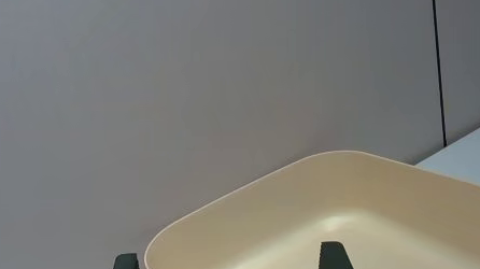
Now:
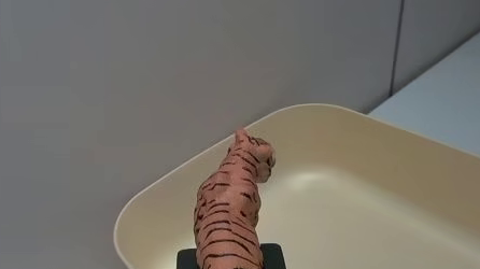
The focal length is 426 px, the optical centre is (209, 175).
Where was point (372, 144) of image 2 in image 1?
[388, 182]
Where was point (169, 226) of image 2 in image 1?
[201, 255]
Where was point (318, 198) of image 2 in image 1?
[346, 237]
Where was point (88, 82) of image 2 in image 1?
[124, 135]
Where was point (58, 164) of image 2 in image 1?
[104, 195]
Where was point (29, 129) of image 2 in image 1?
[81, 168]
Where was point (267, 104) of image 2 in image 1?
[293, 154]
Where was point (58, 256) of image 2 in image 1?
out of view
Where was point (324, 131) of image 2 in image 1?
[349, 175]
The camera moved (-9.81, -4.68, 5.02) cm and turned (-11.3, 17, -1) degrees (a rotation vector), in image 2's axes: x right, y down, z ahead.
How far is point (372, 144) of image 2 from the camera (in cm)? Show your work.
In image 1: (388, 182)
Lens distortion: small
Without the rotation = (388, 182) rotated by (11.3, -17, 1) degrees = (254, 101)
Parallax in x = 254 - 372 = -118 px
Pixels from centre = 254 - 209 = 45 px
Depth = (focal length * move right - pixels from centre * move ahead) / parallax = (426 * (-9.81) - 45 * 5.02) / (-118) = (-4179.06 - 225.9) / (-118) = -4404.96 / (-118) = 37.3 cm
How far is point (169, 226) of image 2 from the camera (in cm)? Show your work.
In image 1: (201, 255)
Lens distortion: small
Without the rotation = (201, 255) rotated by (11.3, -17, 1) degrees = (70, 170)
Parallax in x = 70 - 169 = -99 px
Pixels from centre = 70 - 209 = -139 px
Depth = (focal length * move right - pixels from centre * move ahead) / parallax = (426 * (-9.81) - (-139) * 5.02) / (-99) = (-4179.06 - (-697.78)) / (-99) = -3481.28 / (-99) = 35.2 cm
